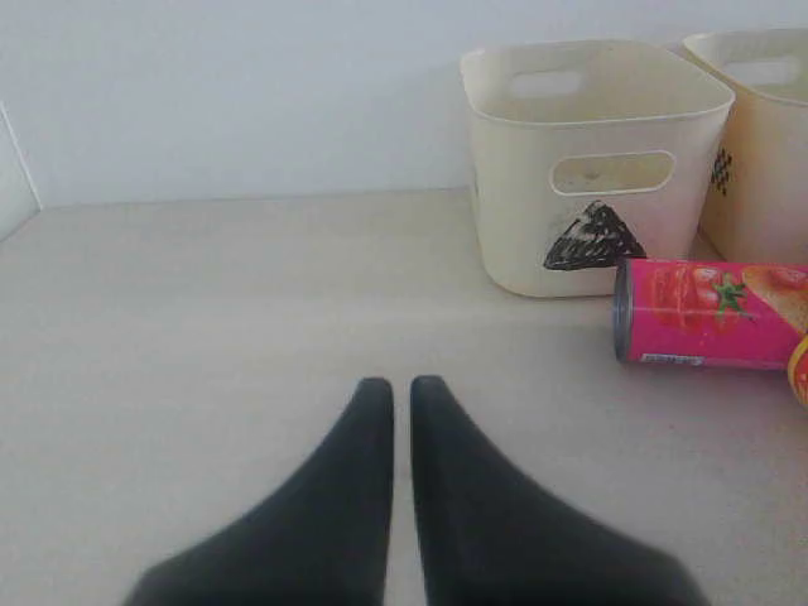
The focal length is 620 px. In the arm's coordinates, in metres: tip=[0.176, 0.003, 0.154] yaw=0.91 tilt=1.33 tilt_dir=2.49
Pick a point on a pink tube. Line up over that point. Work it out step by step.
Pink tube: at (707, 313)
Where the gripper would land: below the picture
Offset right in the picture ~ 0.170 m
Offset up in the picture ~ 0.203 m
Picture right, in the arm's axes = (cos(yaw), sin(yaw)) = (cos(0.91), sin(0.91)) = (0.614, 0.790)
Picture up, in the arm's axes = (-sin(yaw), cos(yaw)) = (-0.790, 0.614)
Move = offset right * picture right + offset up * picture up = 0.170 * (0.614, 0.790) + 0.203 * (-0.790, 0.614) = (-0.056, 0.259) m
Goal = tip + move = (0.176, 0.003) + (-0.056, 0.259) = (0.120, 0.262) m
Length of the move = sqrt((-0.056)**2 + 0.259**2) = 0.265 m
Lined up to begin with (within 0.02 m)? 0.265 >= 0.02, so no
